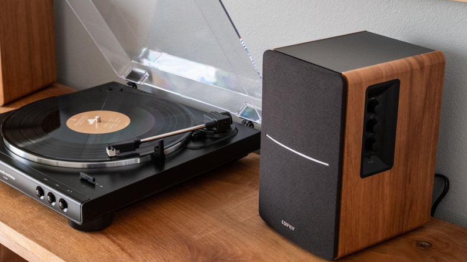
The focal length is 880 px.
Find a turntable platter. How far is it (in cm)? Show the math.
Location: (91, 134)
Edges: (2, 135), (193, 116)
Size in the image = √((193 − 2)² + (135 − 116)²) = 192 px
Real size ≈ 28.3 cm
Depth = focal length × real size ÷ size in the image = 880 × 28.3 ÷ 192 = 129.7 cm
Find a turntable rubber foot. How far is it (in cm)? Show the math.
Location: (93, 224)
Edges: (69, 225), (112, 220)
Size in the image = √((112 − 69)² + (225 − 220)²) = 43 px
Real size ≈ 5.6 cm
Depth = focal length × real size ÷ size in the image = 880 × 5.6 ÷ 43 = 114.6 cm
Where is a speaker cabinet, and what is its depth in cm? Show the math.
Location: (348, 140)
Edges: (320, 256), (374, 33)
Size in the image = √((374 − 320)² + (256 − 33)²) = 229 px
Real size ≈ 27.4 cm
Depth = focal length × real size ÷ size in the image = 880 × 27.4 ÷ 229 = 105.3 cm
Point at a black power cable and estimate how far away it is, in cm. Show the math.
Location: (442, 193)
Edges: (433, 217), (445, 175)
Size in the image = √((445 − 433)² + (217 − 175)²) = 44 px
Real size ≈ 5.6 cm
Depth = focal length × real size ÷ size in the image = 880 × 5.6 ÷ 44 = 112.0 cm
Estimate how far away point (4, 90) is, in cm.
152.2
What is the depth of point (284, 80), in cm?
104.6
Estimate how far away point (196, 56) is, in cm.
133.5
